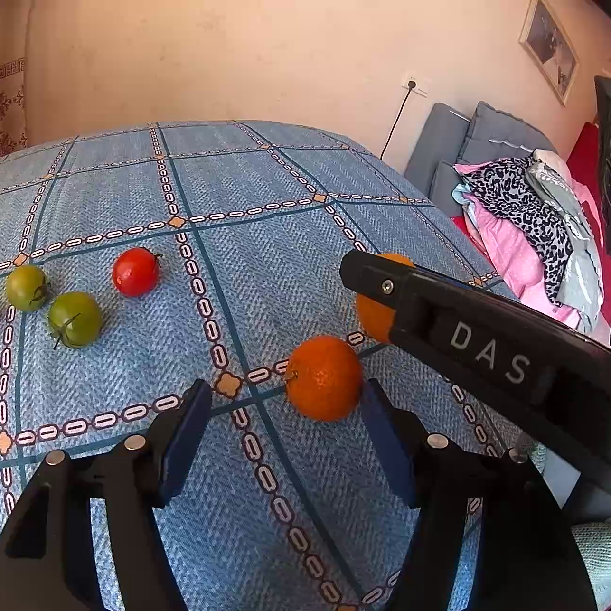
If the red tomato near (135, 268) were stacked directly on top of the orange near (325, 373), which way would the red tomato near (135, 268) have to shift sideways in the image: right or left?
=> Right
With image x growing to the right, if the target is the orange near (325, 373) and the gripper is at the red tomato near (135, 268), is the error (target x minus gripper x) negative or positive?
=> Positive
